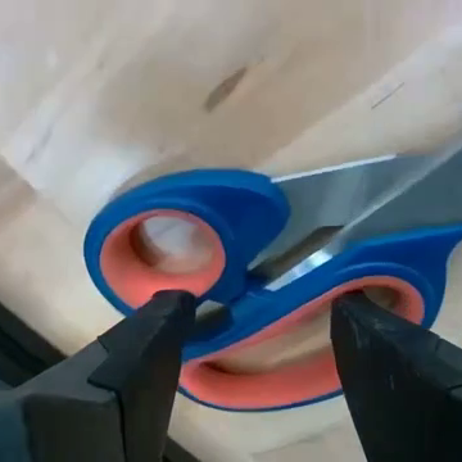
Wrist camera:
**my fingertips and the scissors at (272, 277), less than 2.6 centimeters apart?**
Yes

